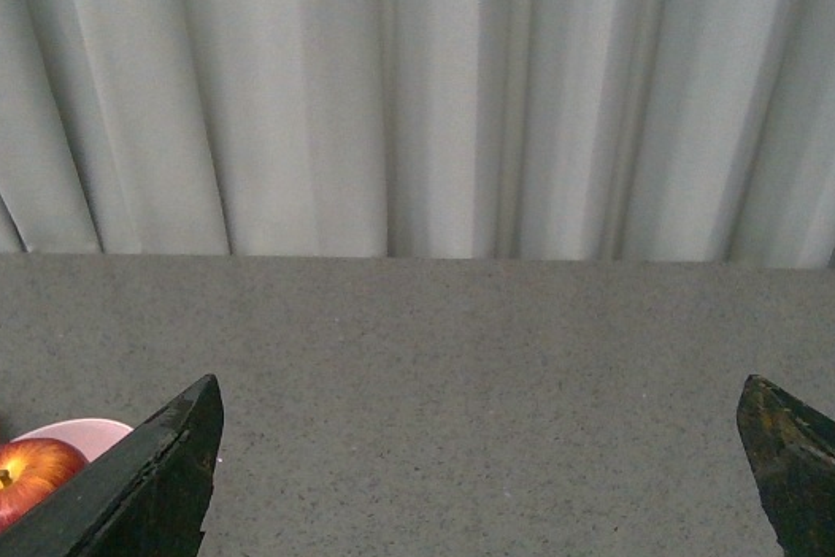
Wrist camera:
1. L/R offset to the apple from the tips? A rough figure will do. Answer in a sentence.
The horizontal offset in the image from the tool tip to the apple is 220 millimeters left.
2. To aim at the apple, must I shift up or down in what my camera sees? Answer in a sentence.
In the gripper's camera frame, the direction toward the apple is down.
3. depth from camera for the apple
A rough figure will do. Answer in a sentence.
The estimated depth of the apple from the camera is 329 millimeters.
